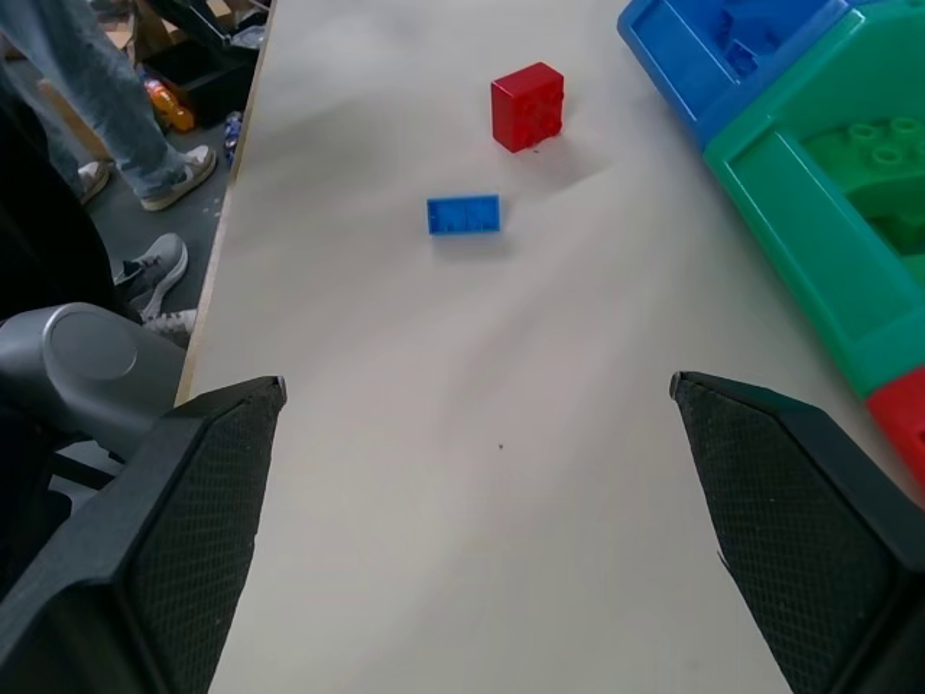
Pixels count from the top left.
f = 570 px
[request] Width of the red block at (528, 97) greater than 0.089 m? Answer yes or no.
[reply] no
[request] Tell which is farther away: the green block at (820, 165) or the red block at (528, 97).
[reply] the red block
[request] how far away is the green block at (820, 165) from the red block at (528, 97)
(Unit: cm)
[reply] 12.9 cm
